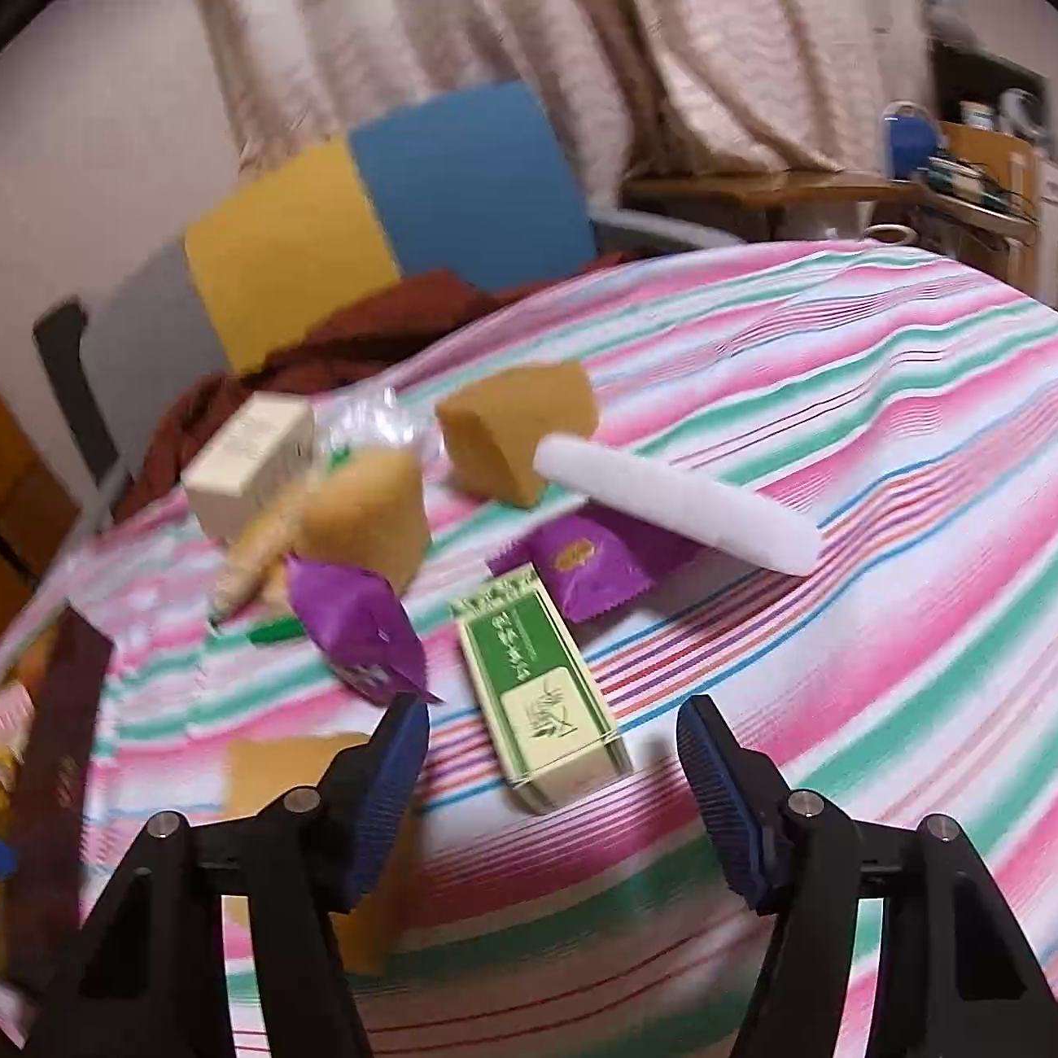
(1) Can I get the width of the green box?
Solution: 31mm.
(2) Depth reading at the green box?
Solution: 134mm.
